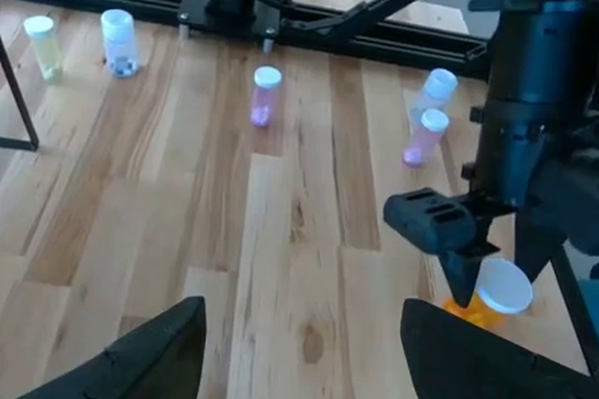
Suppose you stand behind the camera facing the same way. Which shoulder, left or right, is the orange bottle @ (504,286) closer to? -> Right.
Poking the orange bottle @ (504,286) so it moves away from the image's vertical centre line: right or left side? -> Left.
